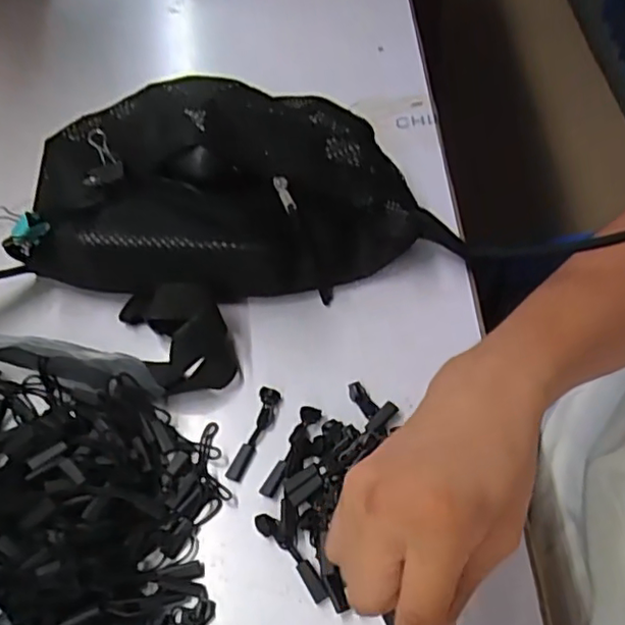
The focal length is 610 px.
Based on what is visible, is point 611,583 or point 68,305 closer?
point 611,583

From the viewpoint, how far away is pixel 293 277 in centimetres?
42.2

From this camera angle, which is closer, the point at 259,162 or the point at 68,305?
the point at 259,162

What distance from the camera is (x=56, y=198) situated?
42.5 centimetres

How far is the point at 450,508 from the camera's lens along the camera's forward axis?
212 mm

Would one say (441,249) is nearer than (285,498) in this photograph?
No

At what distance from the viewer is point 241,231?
0.393m

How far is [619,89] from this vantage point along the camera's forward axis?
1.717 meters

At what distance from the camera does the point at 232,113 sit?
1.312ft

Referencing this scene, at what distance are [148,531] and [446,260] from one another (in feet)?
0.864

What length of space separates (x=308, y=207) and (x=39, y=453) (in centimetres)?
22.3

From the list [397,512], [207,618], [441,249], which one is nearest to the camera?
[397,512]

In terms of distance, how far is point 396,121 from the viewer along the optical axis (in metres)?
0.522

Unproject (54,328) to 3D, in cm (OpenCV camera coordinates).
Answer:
(-18.3, 1.4, 45.5)

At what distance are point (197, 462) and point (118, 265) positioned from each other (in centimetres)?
14.1

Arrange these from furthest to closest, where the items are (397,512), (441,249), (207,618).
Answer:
(441,249), (207,618), (397,512)

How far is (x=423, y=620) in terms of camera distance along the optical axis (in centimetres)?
21.2

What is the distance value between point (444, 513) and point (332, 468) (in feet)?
0.461

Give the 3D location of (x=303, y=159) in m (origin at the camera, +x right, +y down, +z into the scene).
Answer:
(-0.004, -0.095, 0.407)

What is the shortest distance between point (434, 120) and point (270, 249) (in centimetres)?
20.8

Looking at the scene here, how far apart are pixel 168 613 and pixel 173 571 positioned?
2.3cm

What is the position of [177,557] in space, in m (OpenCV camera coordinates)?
(-0.077, 0.142, 0.343)

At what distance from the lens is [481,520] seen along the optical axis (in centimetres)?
21.6
